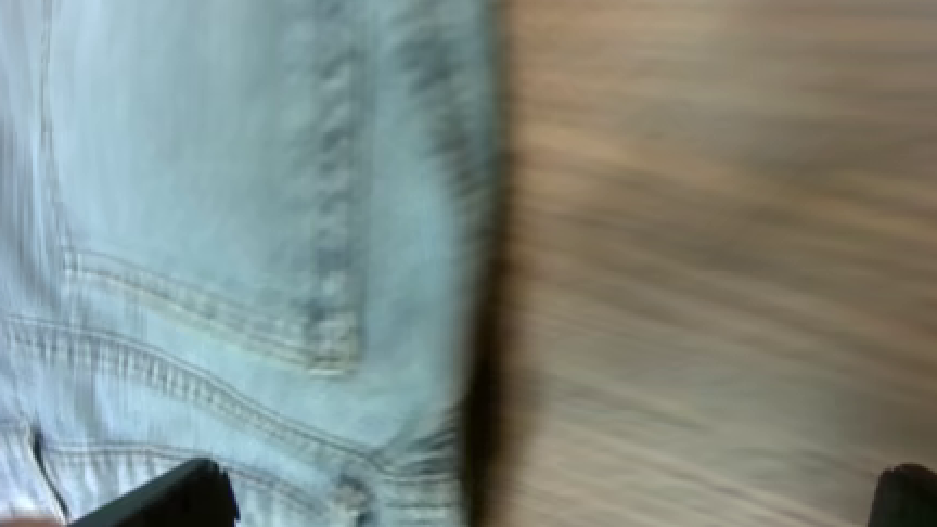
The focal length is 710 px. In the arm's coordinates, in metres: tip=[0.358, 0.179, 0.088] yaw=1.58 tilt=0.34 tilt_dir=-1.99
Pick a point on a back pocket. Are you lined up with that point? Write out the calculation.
Back pocket: pixel (202, 61)
Going straight down, the gripper lands at: (667, 277)
Offset right in the picture ≈ -0.146 m
Offset up in the picture ≈ 0.051 m
Picture right, in the arm's axes = (cos(yaw), sin(yaw)) = (cos(1.58), sin(1.58)) = (-0.009, 1.000)
Picture up, in the arm's axes = (-sin(yaw), cos(yaw)) = (-1.000, -0.009)
Move = offset right · picture right + offset up · picture up = -0.146 · (-0.009, 1.000) + 0.051 · (-1.000, -0.009) = (-0.050, -0.146) m
Target = tip + move = (0.358, 0.179) + (-0.050, -0.146) = (0.308, 0.033) m
Length of the move = √((-0.050)² + (-0.146)²) = 0.154 m
Lined up (within 0.02 m)? 0.154 ≥ 0.02, so no
